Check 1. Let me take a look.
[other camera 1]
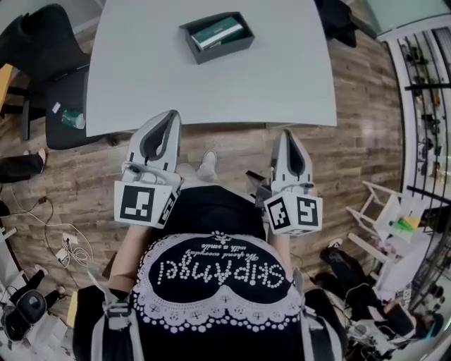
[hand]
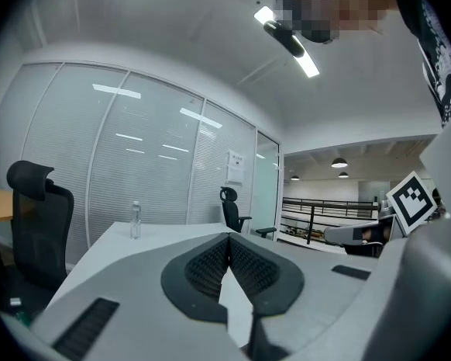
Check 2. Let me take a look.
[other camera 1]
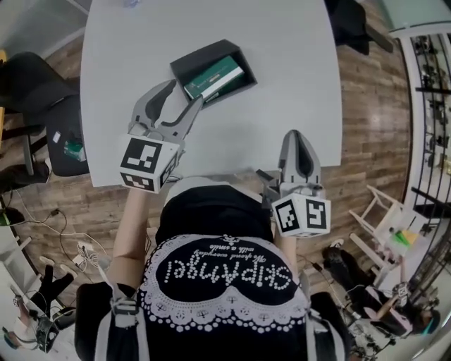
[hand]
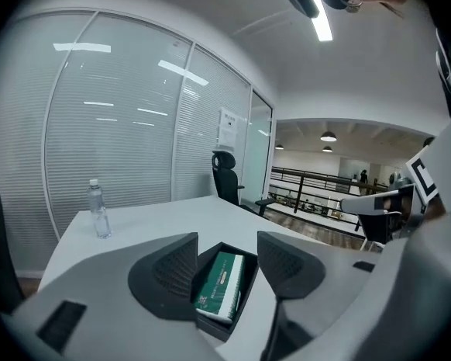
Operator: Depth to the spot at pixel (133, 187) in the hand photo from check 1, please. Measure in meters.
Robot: 1.01 meters
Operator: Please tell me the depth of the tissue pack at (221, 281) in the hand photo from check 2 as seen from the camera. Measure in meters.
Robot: 0.20 meters
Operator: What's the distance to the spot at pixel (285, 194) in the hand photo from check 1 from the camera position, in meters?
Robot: 6.27 meters
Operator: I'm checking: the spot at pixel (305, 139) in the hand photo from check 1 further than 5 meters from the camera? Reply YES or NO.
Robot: NO
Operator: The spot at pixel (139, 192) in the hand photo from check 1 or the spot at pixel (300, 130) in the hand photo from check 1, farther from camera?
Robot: the spot at pixel (300, 130) in the hand photo from check 1
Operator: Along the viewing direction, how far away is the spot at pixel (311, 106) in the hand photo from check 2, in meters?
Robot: 1.77 meters
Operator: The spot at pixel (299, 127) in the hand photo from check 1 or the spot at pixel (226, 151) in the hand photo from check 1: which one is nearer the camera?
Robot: the spot at pixel (226, 151) in the hand photo from check 1
